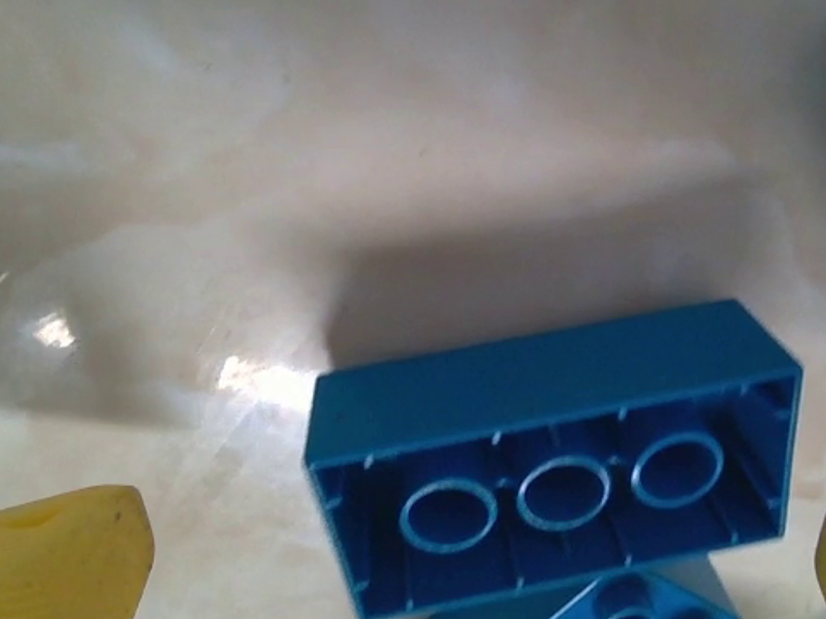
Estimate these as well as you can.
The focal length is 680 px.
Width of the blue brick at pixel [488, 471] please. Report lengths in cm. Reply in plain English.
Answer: From the image, the width of the blue brick at pixel [488, 471] is estimated at 3.6 centimetres.
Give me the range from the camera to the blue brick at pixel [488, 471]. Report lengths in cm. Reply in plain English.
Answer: The camera sees the blue brick at pixel [488, 471] at a depth of 9.1 centimetres.
